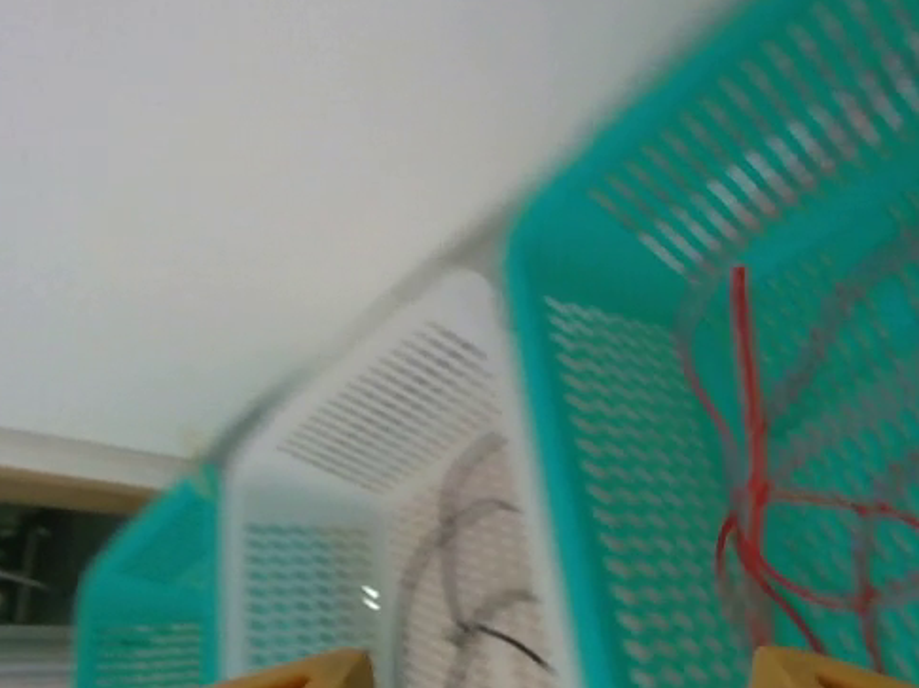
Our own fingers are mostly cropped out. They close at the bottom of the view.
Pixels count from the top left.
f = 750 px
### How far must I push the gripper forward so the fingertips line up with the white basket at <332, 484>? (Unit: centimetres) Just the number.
36.6

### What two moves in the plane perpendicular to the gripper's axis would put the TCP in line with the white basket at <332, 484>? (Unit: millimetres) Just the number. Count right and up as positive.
-161, -201

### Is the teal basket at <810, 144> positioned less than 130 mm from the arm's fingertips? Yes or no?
no

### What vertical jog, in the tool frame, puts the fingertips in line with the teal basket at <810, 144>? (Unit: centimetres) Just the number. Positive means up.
3.1

